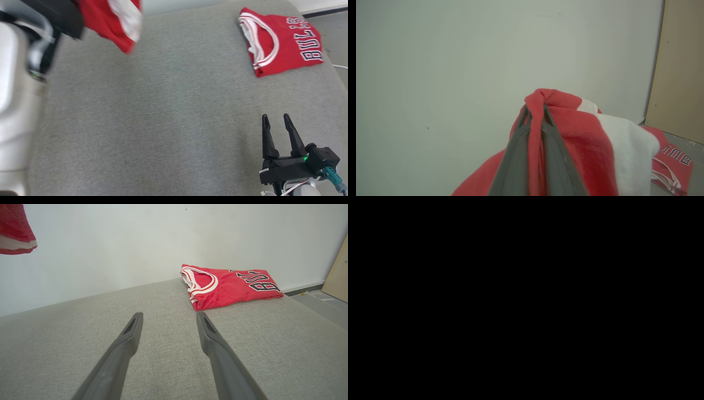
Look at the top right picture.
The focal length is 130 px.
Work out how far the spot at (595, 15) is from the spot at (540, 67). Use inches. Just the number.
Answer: 13.4
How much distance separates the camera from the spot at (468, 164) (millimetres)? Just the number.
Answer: 392
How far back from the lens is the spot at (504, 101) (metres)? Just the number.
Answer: 0.425
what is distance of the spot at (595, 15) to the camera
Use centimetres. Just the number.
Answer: 53.2
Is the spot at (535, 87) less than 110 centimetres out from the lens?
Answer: Yes.
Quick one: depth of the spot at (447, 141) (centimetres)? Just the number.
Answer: 34.8
